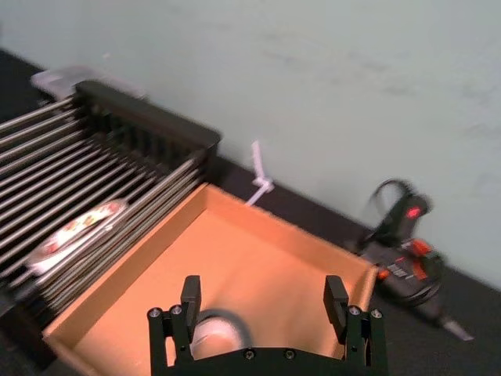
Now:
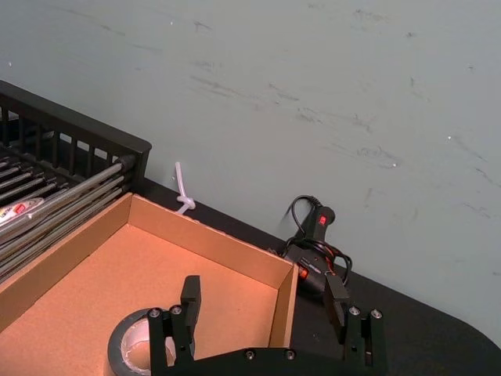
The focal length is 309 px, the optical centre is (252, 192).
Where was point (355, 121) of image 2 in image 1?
[465, 91]
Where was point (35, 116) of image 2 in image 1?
[121, 113]
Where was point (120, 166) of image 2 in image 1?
[192, 161]
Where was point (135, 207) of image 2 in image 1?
[210, 197]
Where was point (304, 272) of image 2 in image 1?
[384, 274]
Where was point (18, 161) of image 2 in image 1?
[116, 152]
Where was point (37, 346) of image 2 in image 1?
[128, 331]
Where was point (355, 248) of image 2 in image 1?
[457, 241]
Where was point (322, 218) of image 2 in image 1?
[412, 210]
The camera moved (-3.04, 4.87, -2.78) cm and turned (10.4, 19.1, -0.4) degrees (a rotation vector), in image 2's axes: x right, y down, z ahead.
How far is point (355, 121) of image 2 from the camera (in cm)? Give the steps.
In image 1: (465, 91)
Lens distortion: small
Without the rotation = (465, 91) rotated by (-10.4, -19.1, 0.4) degrees = (333, 161)
Parallax in y = 161 − 121 = 40 px
Pixels from centre = 161 − 192 = -31 px
Depth = (focal length × move down − pixels from centre × move ahead) ÷ parallax = (309 × 4.87 − (-31) × (-2.78)) ÷ 40 = (1504.83 − 86.18) ÷ 40 = 1418.65 ÷ 40 = 35.5 cm
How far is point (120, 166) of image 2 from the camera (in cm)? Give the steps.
In image 1: (192, 161)
Lens distortion: small
Without the rotation = (192, 161) rotated by (-10.4, -19.1, 0.4) degrees = (73, 217)
Parallax in y = 217 − 166 = 51 px
Pixels from centre = 217 − 192 = 25 px
Depth = (focal length × move down − pixels from centre × move ahead) ÷ parallax = (309 × 4.87 − 25 × (-2.78)) ÷ 51 = (1504.83 − (-69.5)) ÷ 51 = 1574.33 ÷ 51 = 30.9 cm
